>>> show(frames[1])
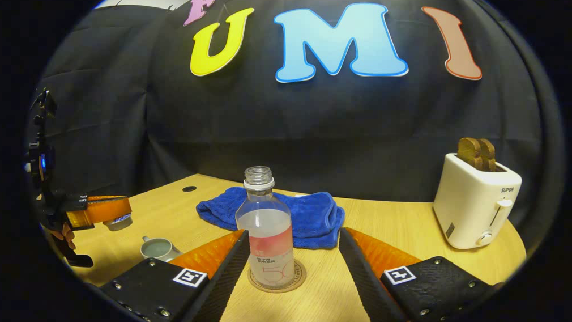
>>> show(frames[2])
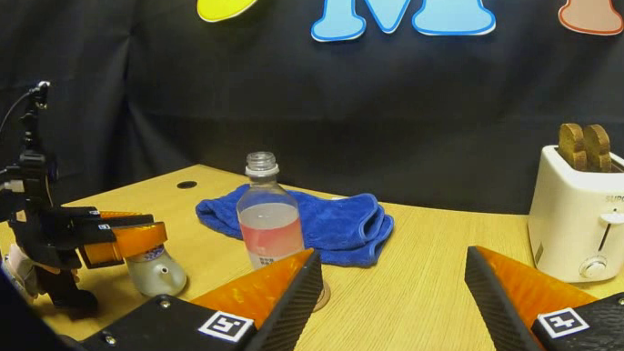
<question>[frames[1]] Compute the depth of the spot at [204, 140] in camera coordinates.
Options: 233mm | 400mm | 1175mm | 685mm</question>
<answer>685mm</answer>
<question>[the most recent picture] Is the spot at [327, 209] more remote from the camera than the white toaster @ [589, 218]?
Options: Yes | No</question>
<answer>Yes</answer>
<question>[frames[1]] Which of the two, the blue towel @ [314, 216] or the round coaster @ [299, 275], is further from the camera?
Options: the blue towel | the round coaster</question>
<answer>the blue towel</answer>
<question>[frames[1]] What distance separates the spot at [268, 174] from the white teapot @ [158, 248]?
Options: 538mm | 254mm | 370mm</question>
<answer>254mm</answer>
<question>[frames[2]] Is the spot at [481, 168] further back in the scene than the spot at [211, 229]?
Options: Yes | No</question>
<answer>No</answer>
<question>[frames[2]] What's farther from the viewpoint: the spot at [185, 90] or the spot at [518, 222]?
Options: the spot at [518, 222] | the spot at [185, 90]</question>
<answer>the spot at [185, 90]</answer>
